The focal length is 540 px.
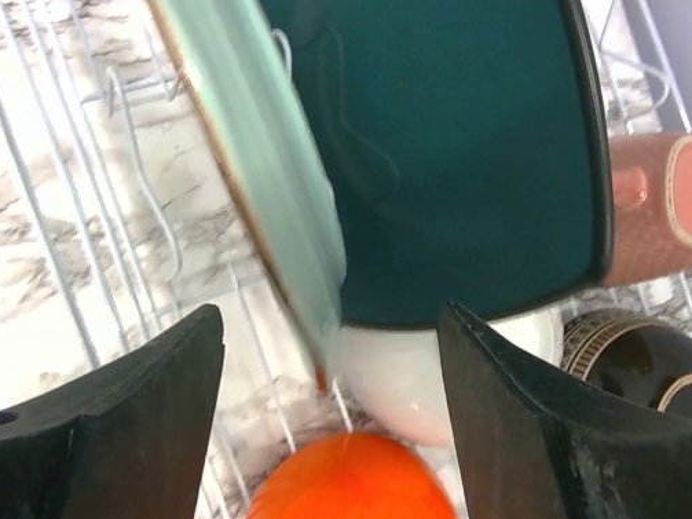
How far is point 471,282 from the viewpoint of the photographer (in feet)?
0.56

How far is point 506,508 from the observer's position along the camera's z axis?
8.8cm

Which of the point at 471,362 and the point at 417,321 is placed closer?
the point at 471,362

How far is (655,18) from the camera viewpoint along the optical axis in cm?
38.3

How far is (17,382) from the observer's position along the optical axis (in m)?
0.27

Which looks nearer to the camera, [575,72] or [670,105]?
[575,72]

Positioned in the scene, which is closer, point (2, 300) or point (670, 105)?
point (2, 300)

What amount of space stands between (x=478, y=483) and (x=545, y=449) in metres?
0.04

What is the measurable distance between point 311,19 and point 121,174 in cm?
14.5

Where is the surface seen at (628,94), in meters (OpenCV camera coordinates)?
(0.197, -0.115, 0.370)

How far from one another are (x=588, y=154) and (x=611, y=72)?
0.963ft

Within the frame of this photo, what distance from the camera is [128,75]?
289mm

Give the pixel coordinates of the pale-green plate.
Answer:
(240,119)

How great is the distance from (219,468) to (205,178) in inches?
6.13

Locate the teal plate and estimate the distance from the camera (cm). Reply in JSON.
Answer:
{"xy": [458, 119], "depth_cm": 15.4}

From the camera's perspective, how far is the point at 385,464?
0.823 feet

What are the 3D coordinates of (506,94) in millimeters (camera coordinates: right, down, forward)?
(41, -43, 137)

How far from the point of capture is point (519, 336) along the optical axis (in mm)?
234

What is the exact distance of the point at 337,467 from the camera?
0.25 metres
